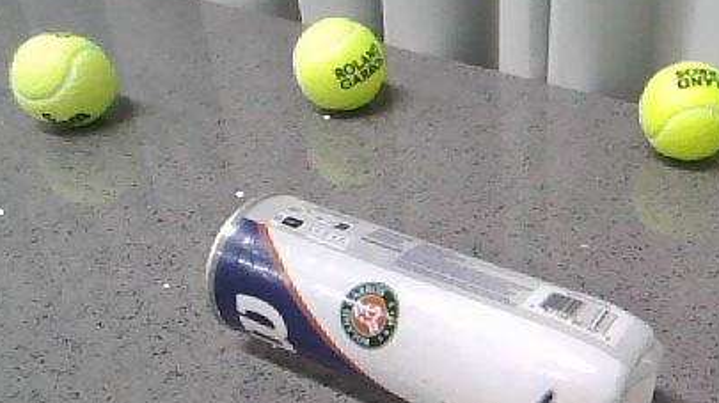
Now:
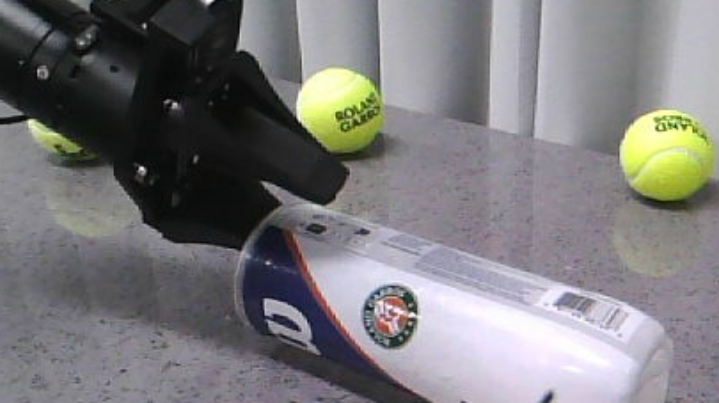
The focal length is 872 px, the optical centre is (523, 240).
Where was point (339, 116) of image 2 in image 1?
[339, 73]
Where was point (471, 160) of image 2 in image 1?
[481, 114]
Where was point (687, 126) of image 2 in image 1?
[712, 81]
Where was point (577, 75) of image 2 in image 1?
[593, 19]
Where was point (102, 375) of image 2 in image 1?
[102, 389]
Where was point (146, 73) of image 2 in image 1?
moved
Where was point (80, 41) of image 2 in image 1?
moved
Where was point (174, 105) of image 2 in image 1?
moved
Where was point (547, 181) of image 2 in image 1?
[562, 139]
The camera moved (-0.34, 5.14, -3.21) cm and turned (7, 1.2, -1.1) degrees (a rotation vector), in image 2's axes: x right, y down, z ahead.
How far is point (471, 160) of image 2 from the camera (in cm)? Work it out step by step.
In image 1: (481, 114)
Lens distortion: small
With the camera's turn undone = (481, 114) rotated by (-7, -1.2, 1.1) degrees = (465, 220)
Shift in y = 220 - 160 = 60 px
Pixels from centre = 220 - 240 = -20 px
Depth = (focal length · move down - pixels from centre · move ahead) / shift = (872 · 5.14 - (-20) · (-3.21)) / 60 = (4482.08 - 64.2) / 60 = 4417.88 / 60 = 73.6 cm
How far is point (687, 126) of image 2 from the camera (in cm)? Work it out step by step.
In image 1: (712, 81)
Lens distortion: small
With the camera's turn undone = (712, 81) rotated by (-7, -1.2, 1.1) degrees = (692, 193)
Shift in y = 193 - 126 = 67 px
Pixels from centre = 193 - 240 = -47 px
Depth = (focal length · move down - pixels from centre · move ahead) / shift = (872 · 5.14 - (-47) · (-3.21)) / 67 = (4482.08 - 150.87) / 67 = 4331.21 / 67 = 64.6 cm
